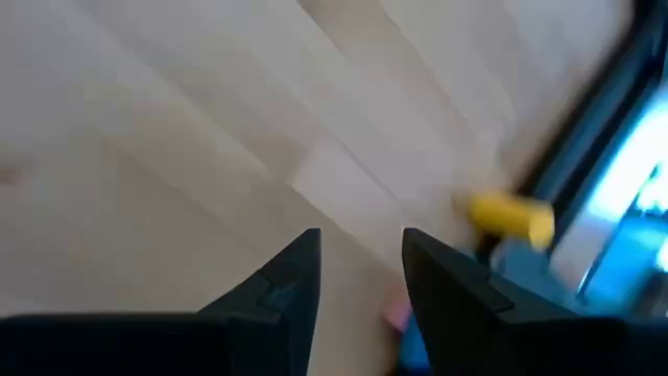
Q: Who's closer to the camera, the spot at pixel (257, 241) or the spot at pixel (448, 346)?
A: The spot at pixel (448, 346).
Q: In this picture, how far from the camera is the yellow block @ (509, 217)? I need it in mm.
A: 283 mm.
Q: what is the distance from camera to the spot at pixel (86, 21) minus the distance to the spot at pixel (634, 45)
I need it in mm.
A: -185 mm.
